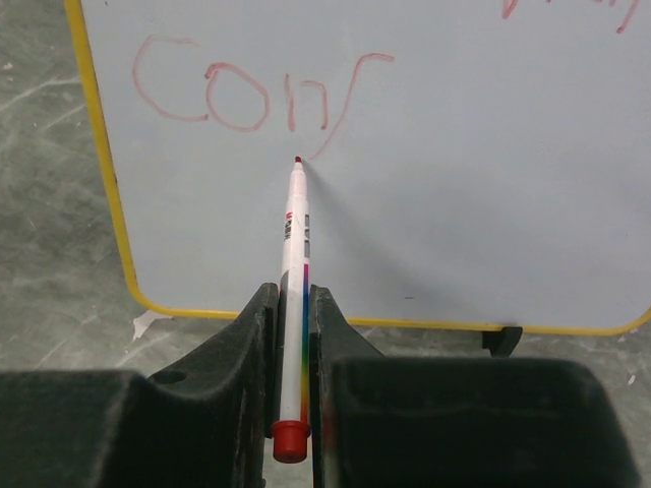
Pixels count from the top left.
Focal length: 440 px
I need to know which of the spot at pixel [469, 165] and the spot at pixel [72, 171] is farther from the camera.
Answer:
the spot at pixel [72, 171]
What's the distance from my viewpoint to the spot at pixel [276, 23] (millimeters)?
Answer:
about 175 mm
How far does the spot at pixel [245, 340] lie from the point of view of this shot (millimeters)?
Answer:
about 98 mm
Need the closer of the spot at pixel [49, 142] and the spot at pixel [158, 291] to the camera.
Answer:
the spot at pixel [158, 291]
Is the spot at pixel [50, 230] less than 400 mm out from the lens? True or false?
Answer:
true
